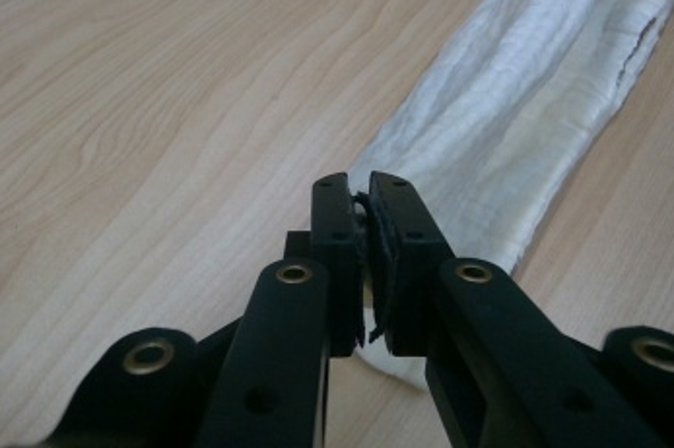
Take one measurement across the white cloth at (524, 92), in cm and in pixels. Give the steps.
Actual size ≈ 8.3 cm
Edge pixels: (450, 43), (592, 137)
Apparent size = sqrt((592 - 450)^2 + (137 - 43)^2) = 170 px
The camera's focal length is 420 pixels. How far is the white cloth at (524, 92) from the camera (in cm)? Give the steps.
Depth = focal length * actual size / apparent size = 420 * 8.3 / 170 = 20.5 cm
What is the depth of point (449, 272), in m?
0.075
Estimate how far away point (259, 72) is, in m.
0.217
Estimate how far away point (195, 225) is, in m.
0.175
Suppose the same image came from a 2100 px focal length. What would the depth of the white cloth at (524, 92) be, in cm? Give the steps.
Depth = focal length * actual size / apparent size = 2100 * 8.3 / 170 = 102.5 cm
